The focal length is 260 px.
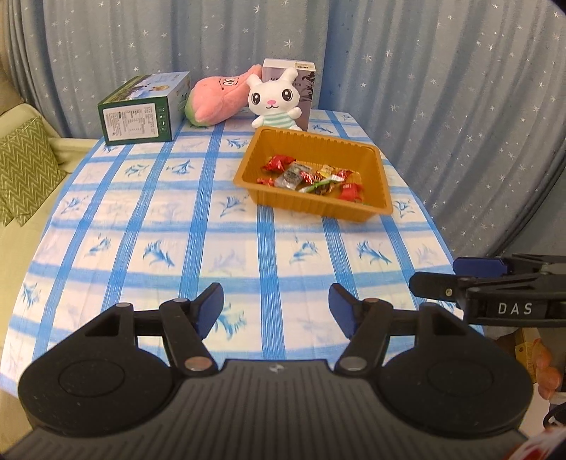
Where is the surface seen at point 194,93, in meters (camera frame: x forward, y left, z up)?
(0.630, 0.221, 0.354)

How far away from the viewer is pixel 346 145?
549 millimetres

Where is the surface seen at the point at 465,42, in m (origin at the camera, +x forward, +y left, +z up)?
(0.542, -0.620, 0.596)

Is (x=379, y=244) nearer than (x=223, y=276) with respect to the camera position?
No

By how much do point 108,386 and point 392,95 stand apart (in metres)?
0.968

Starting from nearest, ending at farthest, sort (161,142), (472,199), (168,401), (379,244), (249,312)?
(168,401), (249,312), (379,244), (161,142), (472,199)

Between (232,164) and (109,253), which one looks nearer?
(109,253)

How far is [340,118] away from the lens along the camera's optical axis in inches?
31.79

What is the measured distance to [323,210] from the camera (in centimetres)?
46.1

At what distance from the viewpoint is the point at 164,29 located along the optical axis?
26.84 inches

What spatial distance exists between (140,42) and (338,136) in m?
0.790

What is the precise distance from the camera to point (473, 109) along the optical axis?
719 mm

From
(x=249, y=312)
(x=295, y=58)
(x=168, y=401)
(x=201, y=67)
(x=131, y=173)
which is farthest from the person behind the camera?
(x=201, y=67)

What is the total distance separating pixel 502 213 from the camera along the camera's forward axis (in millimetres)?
915

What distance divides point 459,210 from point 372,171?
90.3 cm

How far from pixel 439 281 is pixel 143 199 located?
49.8 cm

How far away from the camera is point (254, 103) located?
0.582 meters

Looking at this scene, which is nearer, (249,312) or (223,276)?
(249,312)

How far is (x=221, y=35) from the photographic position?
710 millimetres

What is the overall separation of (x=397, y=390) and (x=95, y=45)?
1317 millimetres

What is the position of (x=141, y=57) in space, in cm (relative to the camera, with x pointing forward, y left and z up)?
(75.5, 50.8, 62.8)

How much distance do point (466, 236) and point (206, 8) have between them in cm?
152.6

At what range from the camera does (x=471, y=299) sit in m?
0.124
